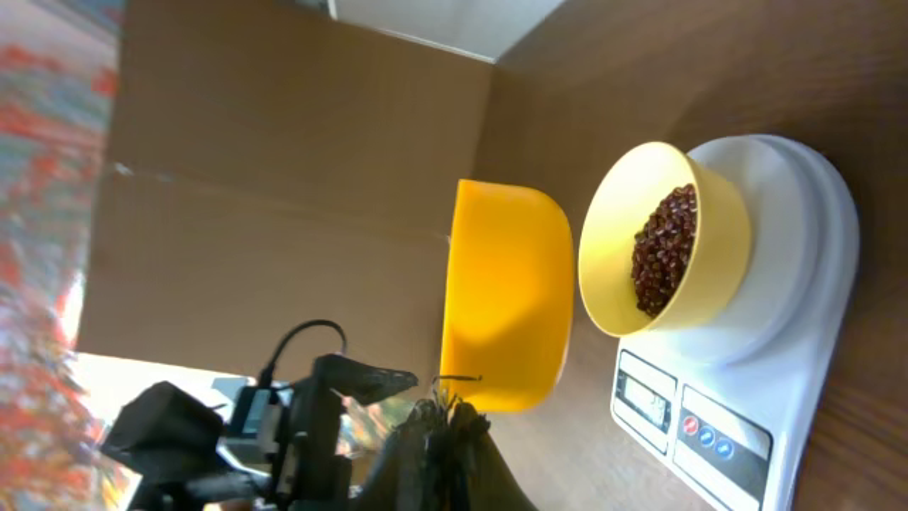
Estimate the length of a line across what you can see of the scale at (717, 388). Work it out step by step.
Actual span ~ 21.6 cm
Opposite edges: (688, 484), (784, 139)
Apparent span = sqrt((784 - 688)**2 + (484 - 139)**2) = 358 px
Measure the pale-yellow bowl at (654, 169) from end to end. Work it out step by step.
Actual span ~ 11.0 cm
Opposite edges: (619, 335), (703, 167)
Apparent span = sqrt((703 - 619)**2 + (335 - 167)**2) = 188 px
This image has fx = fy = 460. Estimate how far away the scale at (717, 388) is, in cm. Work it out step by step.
Depth = focal length * actual span / apparent span = 460 * 21.6 / 358 = 27.8 cm
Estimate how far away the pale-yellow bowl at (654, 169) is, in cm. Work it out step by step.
Depth = focal length * actual span / apparent span = 460 * 11.0 / 188 = 26.9 cm
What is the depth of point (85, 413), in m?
2.235
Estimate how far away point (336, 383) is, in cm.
38.9
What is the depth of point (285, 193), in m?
1.004
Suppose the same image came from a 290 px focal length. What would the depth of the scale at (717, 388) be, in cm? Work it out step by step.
Depth = focal length * actual span / apparent span = 290 * 21.6 / 358 = 17.5 cm
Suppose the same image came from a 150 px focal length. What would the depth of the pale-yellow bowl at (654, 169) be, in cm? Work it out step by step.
Depth = focal length * actual span / apparent span = 150 * 11.0 / 188 = 8.8 cm
